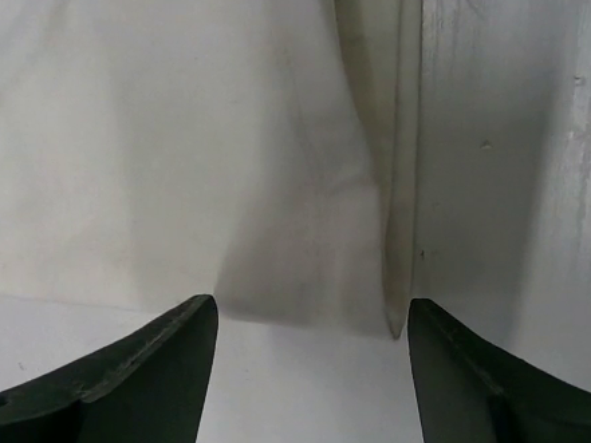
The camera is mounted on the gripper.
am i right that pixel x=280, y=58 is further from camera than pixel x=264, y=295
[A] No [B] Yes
[A] No
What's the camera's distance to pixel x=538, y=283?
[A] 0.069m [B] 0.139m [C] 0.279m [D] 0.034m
[B] 0.139m
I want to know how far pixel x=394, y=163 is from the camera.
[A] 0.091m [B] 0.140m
[B] 0.140m
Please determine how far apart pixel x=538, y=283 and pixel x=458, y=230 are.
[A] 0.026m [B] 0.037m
[A] 0.026m
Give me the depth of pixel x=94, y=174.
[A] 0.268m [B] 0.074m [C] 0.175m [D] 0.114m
[C] 0.175m
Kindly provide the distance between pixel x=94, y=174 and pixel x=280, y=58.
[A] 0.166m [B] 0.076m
[B] 0.076m
